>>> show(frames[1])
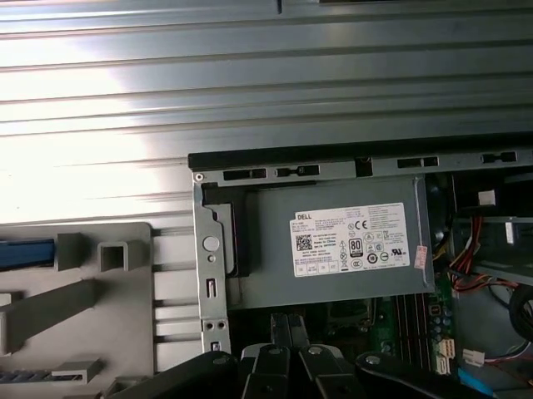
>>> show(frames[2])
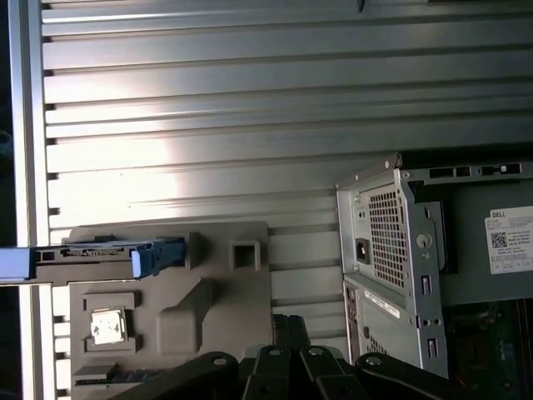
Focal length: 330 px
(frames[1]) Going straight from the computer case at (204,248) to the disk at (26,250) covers 195 mm.
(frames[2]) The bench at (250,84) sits 380 mm from the camera.
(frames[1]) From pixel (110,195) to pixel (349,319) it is 296 mm.
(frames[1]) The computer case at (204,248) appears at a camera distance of 200 mm.
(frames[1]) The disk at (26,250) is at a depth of 287 mm.
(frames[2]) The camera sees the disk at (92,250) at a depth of 214 mm.
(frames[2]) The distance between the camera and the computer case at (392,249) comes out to 263 mm.
